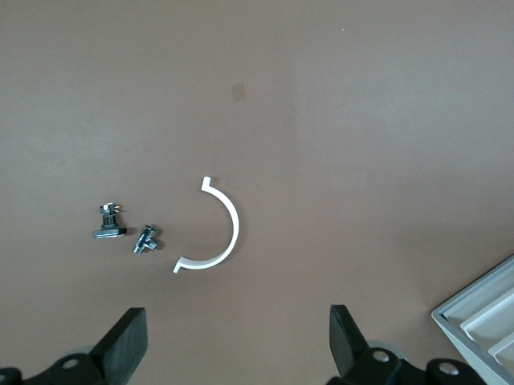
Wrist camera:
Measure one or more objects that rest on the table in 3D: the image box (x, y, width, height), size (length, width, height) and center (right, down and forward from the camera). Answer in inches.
1. white curved plastic part: [173, 176, 66, 98]; [7.6, 3.7, 0.6]; [-3.3, 3.0, 23.3] in

